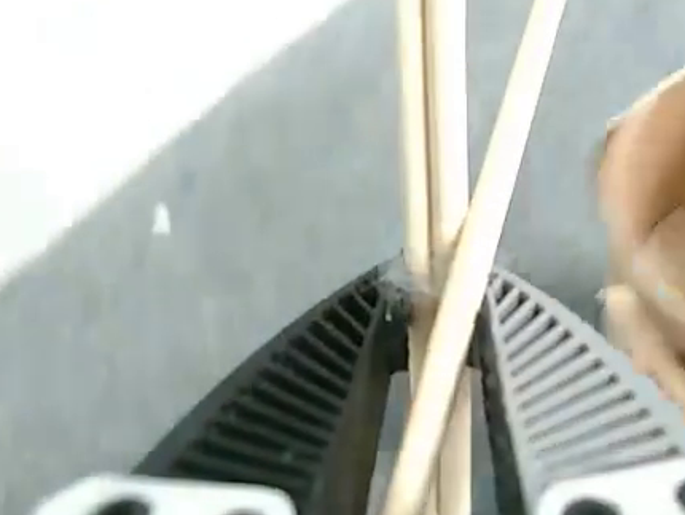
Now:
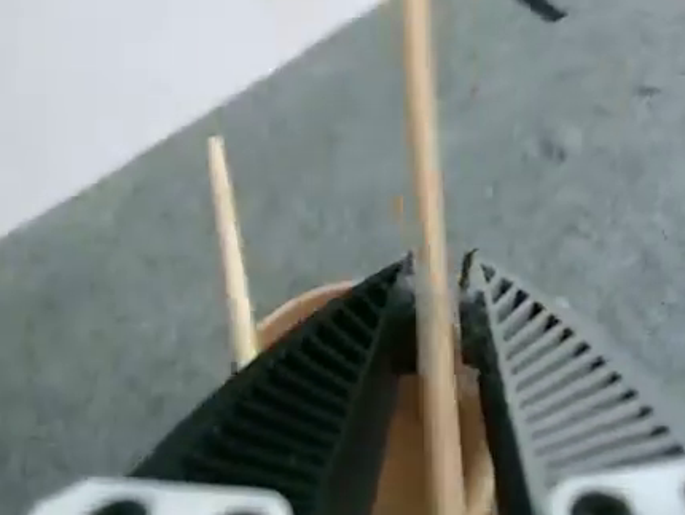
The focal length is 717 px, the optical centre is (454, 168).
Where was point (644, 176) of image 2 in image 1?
out of view
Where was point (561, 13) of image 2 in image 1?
out of view
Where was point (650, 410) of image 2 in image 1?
on the gripper
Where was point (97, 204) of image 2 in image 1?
[372, 13]
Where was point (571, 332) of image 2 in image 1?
on the gripper
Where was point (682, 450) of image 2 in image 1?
on the gripper
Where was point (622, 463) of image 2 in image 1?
on the gripper
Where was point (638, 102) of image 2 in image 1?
out of view
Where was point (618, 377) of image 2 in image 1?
on the gripper
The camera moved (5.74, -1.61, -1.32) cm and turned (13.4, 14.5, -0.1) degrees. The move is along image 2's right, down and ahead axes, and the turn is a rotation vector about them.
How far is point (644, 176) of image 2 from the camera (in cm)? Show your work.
Same point in image 1: out of view, so can't triangulate
Estimated depth ~ 47.2 cm
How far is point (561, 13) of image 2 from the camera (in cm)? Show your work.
Same point in image 1: out of view, so can't triangulate
Estimated depth ~ 58.5 cm
